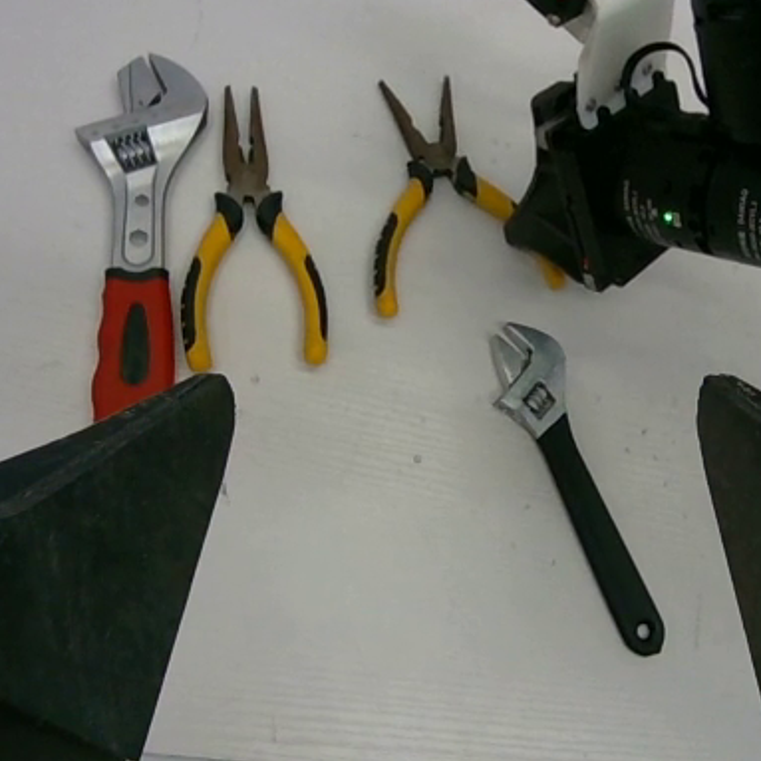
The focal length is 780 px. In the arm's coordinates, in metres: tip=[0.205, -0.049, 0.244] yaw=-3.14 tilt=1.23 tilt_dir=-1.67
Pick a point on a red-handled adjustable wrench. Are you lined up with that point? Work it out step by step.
Red-handled adjustable wrench: pixel (132, 257)
Where the gripper would land, going straight down: (338, 504)
Error right in the picture ≈ -0.110 m
Error up in the picture ≈ 0.116 m
Picture right, in the arm's axes = (cos(yaw), sin(yaw)) = (cos(-3.14), sin(-3.14)) = (-1.000, -0.002)
Picture up, in the arm's axes = (-sin(yaw), cos(yaw)) = (0.002, -1.000)
Move = error right * picture right + error up * picture up = -0.110 * (-1.000, -0.002) + 0.116 * (0.002, -1.000) = (0.110, -0.116) m
New position = tip + move = (0.205, -0.049) + (0.110, -0.116) = (0.315, -0.165) m
Distance to move = sqrt(0.110^2 + (-0.116)^2) = 0.160 m
Lined up (within 0.02 m)? 0.160 >= 0.02, so no
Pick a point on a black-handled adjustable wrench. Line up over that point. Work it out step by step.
Black-handled adjustable wrench: pixel (579, 485)
Where the gripper would land, going straight down: (338, 504)
Error right in the picture ≈ 0.127 m
Error up in the picture ≈ 0.013 m
Picture right, in the arm's axes = (cos(yaw), sin(yaw)) = (cos(-3.14), sin(-3.14)) = (-1.000, -0.002)
Picture up, in the arm's axes = (-sin(yaw), cos(yaw)) = (0.002, -1.000)
Move = error right * picture right + error up * picture up = 0.127 * (-1.000, -0.002) + 0.013 * (0.002, -1.000) = (-0.127, -0.013) m
New position = tip + move = (0.205, -0.049) + (-0.127, -0.013) = (0.078, -0.062) m
Distance to move = sqrt((-0.127)^2 + (-0.013)^2) = 0.128 m
Lined up before moving (within 0.02 m)? 0.128 >= 0.02, so no
